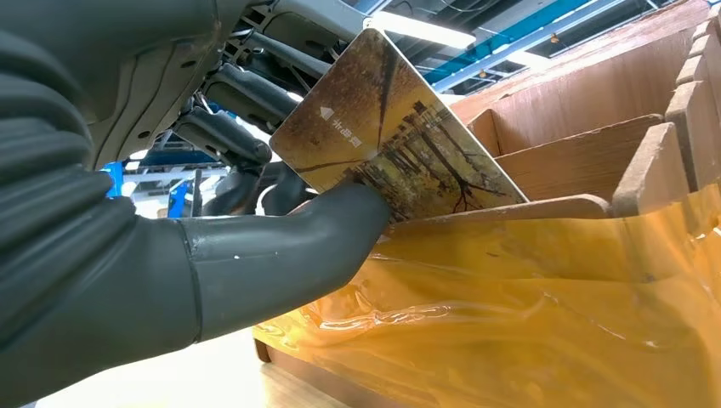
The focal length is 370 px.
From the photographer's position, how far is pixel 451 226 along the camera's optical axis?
0.08 metres

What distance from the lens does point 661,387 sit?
5.7 cm

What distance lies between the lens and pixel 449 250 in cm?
8.3

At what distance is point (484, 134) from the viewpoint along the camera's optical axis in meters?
0.20

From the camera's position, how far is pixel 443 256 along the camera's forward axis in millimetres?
84

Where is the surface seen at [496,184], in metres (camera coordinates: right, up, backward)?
(0.027, 0.004, -0.073)

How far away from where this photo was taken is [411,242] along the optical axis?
91mm

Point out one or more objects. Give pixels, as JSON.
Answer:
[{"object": "room key", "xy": [392, 144]}]

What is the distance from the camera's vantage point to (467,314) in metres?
0.08

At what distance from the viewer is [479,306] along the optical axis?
3.13 inches

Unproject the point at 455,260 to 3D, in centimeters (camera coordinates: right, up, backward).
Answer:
(2.1, -1.2, -8.2)
